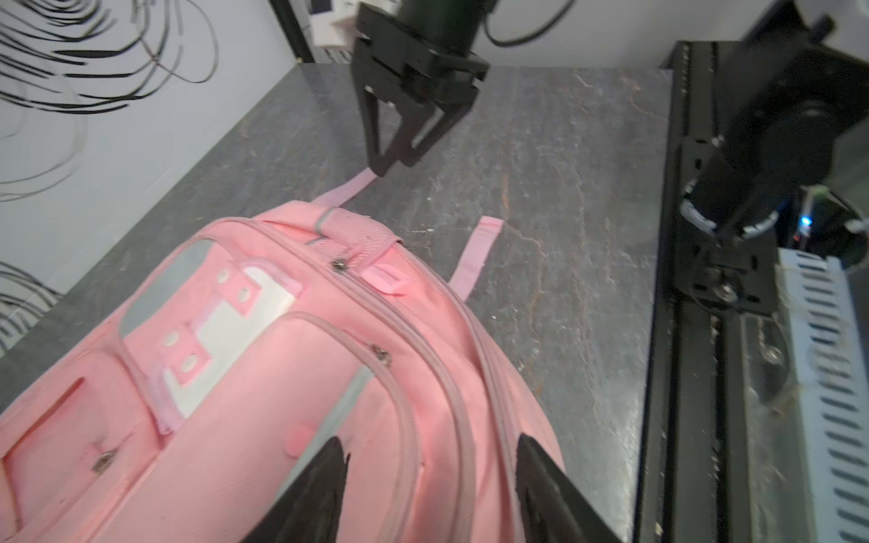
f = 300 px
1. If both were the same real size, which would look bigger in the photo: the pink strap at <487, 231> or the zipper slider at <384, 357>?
the zipper slider
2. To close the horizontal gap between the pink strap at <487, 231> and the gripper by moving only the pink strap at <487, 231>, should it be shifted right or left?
left
